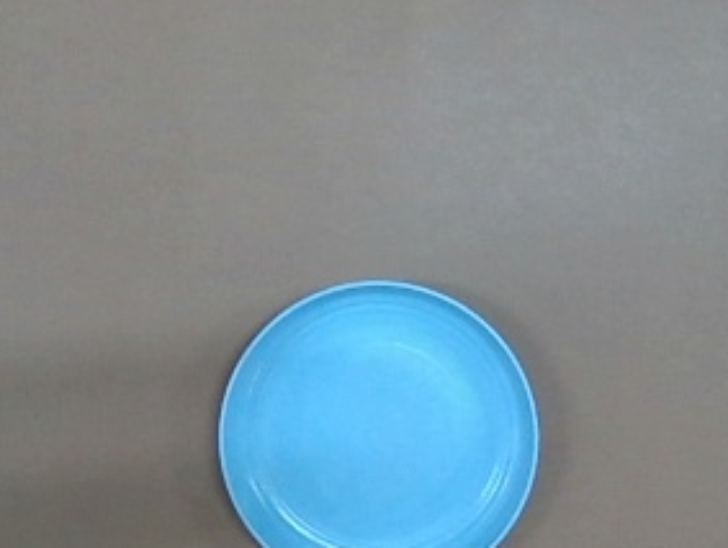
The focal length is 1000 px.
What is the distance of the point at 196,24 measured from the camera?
0.629 meters

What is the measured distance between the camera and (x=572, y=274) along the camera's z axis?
2.062 feet

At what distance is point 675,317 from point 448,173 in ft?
0.557

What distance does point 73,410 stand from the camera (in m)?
0.645

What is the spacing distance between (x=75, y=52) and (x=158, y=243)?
5.13 inches

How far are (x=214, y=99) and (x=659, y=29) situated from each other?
0.922 feet

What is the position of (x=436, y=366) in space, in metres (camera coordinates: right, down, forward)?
(0.046, 0.059, 0.631)

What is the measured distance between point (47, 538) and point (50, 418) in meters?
0.080

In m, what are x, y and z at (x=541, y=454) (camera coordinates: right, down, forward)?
(0.114, 0.116, 0.635)

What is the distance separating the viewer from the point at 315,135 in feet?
2.068

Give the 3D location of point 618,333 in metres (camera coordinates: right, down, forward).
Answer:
(0.162, 0.038, 0.629)

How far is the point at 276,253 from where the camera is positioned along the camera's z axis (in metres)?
0.635

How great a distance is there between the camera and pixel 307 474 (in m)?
0.636

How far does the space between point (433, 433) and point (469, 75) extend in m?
0.227

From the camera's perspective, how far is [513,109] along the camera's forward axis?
625 millimetres

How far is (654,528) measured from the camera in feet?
2.078

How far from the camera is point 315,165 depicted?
63.1 cm

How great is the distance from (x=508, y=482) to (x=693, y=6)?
319 millimetres
